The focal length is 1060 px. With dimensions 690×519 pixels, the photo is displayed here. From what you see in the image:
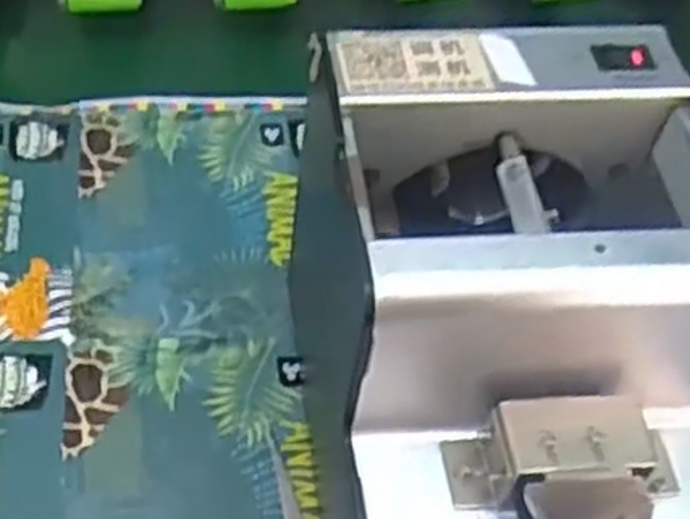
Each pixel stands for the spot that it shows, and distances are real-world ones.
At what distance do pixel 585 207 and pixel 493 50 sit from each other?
0.075m

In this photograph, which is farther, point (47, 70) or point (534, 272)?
point (47, 70)

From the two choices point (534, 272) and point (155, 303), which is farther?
point (155, 303)

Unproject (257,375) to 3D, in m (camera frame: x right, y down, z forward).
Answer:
(-0.037, 0.050, 0.450)

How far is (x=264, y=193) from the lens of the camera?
52.1 cm

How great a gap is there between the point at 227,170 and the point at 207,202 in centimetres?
2.3

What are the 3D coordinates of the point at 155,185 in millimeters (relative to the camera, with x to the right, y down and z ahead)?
(-92, -36, 518)

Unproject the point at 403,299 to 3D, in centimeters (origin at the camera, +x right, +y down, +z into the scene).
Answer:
(1.6, 1.2, 30.1)

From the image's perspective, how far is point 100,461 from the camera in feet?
1.362

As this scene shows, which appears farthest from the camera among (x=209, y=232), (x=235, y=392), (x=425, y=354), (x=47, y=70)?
(x=47, y=70)

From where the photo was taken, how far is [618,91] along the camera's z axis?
367 millimetres

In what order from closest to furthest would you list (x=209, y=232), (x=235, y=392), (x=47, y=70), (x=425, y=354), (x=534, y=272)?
1. (x=534, y=272)
2. (x=425, y=354)
3. (x=235, y=392)
4. (x=209, y=232)
5. (x=47, y=70)

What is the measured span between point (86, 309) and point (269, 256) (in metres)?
0.089

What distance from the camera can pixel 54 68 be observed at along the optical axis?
0.635 meters

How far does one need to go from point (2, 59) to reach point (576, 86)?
1.283ft

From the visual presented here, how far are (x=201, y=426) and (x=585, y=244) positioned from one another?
185mm

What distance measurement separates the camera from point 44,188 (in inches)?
20.01

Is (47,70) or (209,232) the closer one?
(209,232)

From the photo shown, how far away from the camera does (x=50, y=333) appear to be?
0.453 metres

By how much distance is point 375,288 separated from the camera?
301 mm

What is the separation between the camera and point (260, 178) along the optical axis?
526 mm

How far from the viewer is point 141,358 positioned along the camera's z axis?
450mm

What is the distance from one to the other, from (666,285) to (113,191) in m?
0.283
